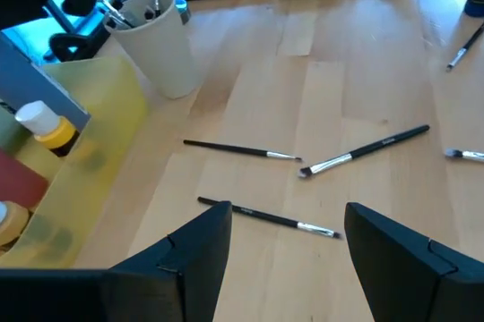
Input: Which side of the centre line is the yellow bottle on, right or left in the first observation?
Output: left
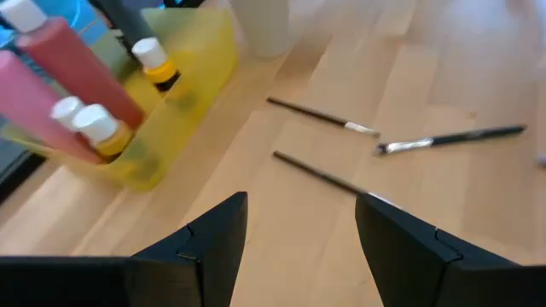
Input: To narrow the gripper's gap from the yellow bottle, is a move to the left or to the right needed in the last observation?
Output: left
